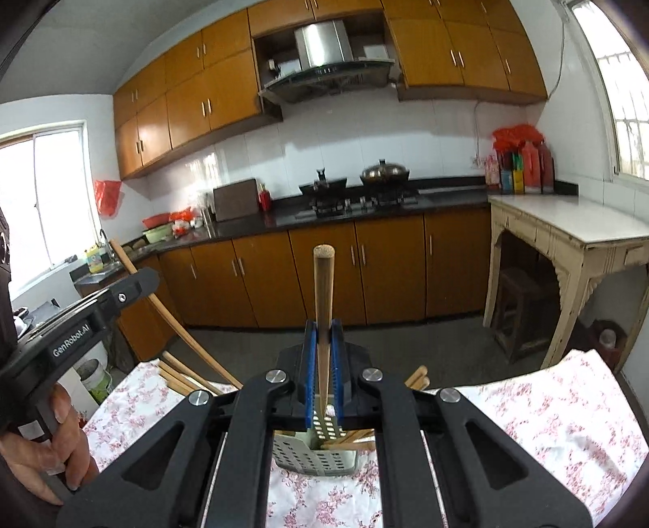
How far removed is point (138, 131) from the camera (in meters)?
1.52

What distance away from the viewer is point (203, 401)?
0.06m

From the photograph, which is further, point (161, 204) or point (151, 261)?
point (161, 204)

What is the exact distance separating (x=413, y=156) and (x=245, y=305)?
161.6 centimetres

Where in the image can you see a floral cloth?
[547, 426]

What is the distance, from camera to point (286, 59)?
147.6cm

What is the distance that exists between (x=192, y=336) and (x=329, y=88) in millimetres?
2176

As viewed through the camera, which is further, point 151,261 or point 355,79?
point 151,261

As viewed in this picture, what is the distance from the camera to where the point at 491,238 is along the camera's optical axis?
3.967 feet

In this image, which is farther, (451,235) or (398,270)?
(398,270)

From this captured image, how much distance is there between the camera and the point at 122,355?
1.35 meters

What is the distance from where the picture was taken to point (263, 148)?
5.945 ft

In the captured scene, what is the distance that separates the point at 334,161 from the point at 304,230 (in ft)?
2.29

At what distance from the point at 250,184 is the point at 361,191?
886 mm

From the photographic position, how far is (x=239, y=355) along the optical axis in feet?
5.01

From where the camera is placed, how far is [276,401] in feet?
0.23

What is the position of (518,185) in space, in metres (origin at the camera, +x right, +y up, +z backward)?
(1.380, 0.558, -1.319)

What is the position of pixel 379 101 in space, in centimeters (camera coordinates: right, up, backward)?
(40.6, 119.1, -152.7)
